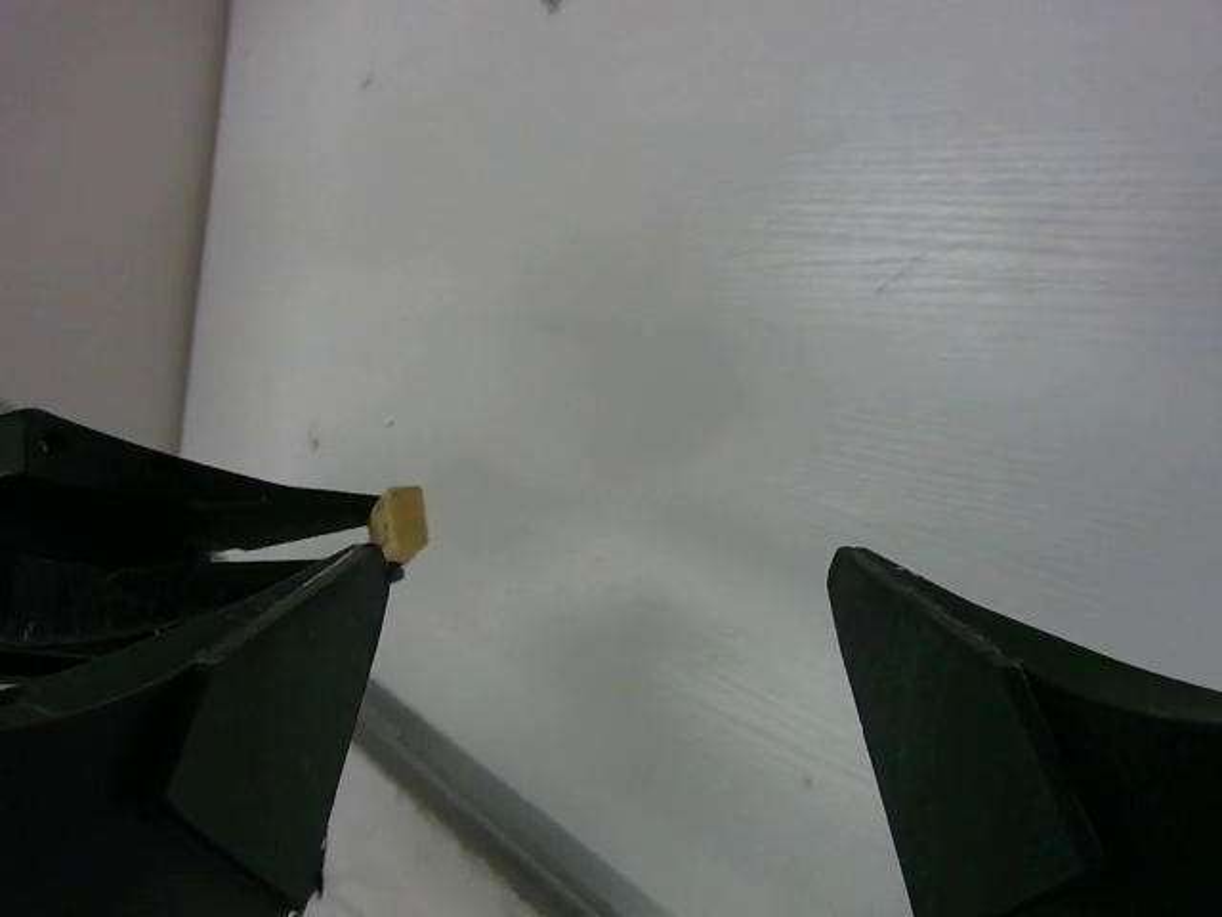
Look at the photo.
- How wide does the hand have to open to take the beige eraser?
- 0.021 m
